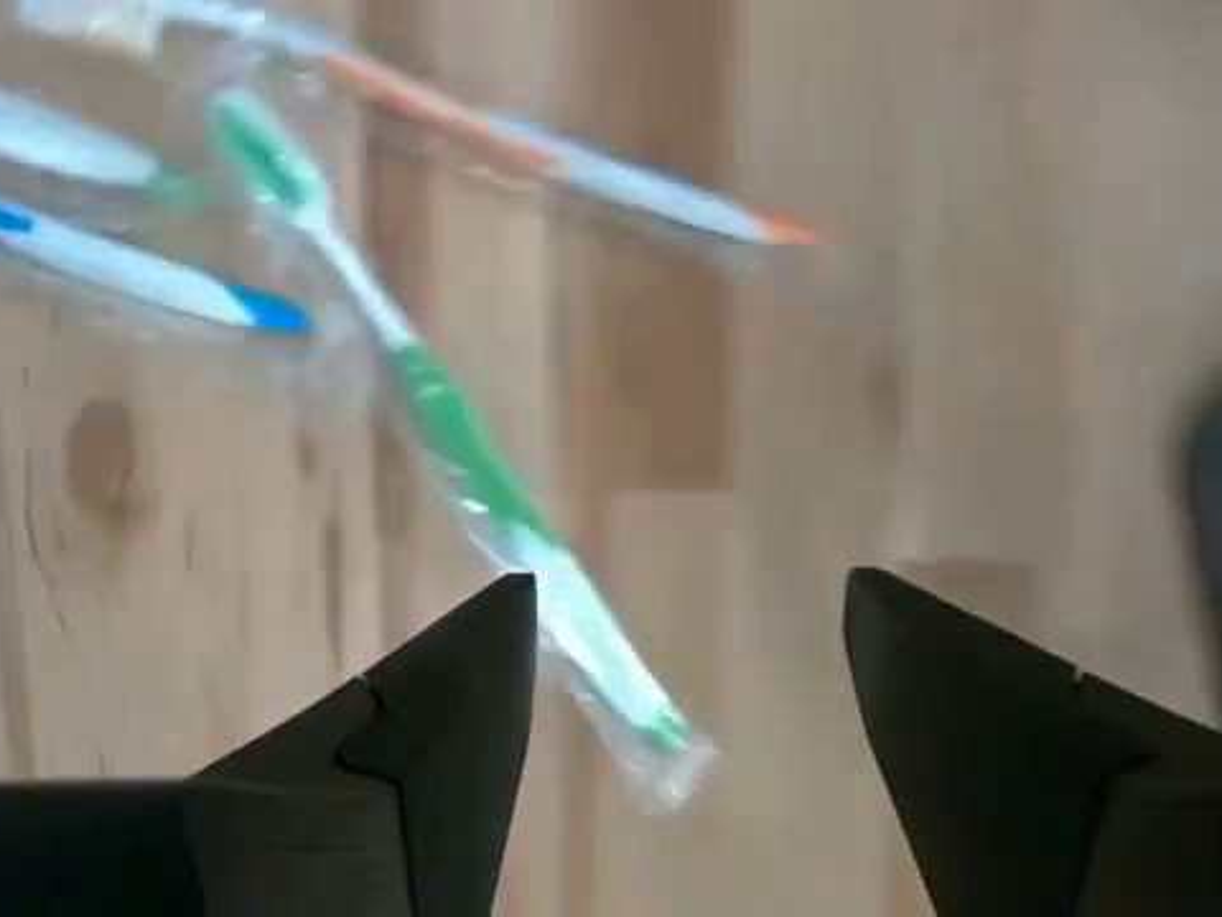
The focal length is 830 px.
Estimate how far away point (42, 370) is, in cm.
19.7
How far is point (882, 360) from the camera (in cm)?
20.5
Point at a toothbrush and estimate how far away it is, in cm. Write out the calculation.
Pixel: (512, 533)
Endpoints: (221, 94), (687, 787)
Span in the image = sqrt((687 - 221)^2 + (787 - 94)^2) = 835 px
True span ≈ 20.5 cm
Distance = focal length * true span / span in the image = 830 * 20.5 / 835 = 20.4 cm
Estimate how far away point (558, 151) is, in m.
0.196
